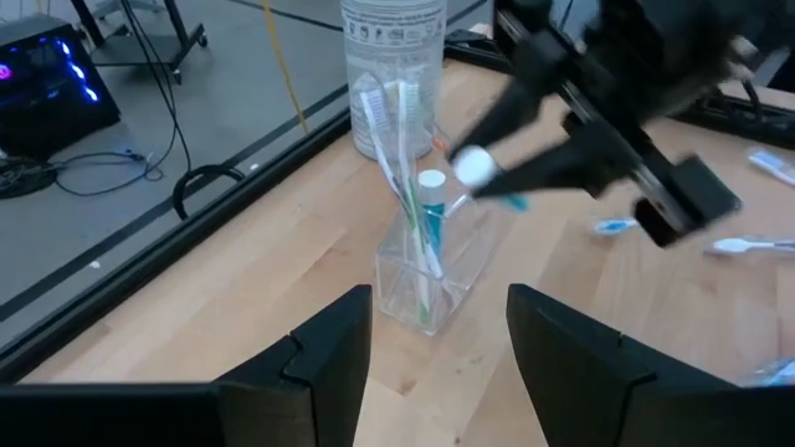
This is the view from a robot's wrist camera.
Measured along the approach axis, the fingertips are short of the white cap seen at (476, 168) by 13 centimetres.
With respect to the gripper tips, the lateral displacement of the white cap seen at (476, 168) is 3 centimetres right.
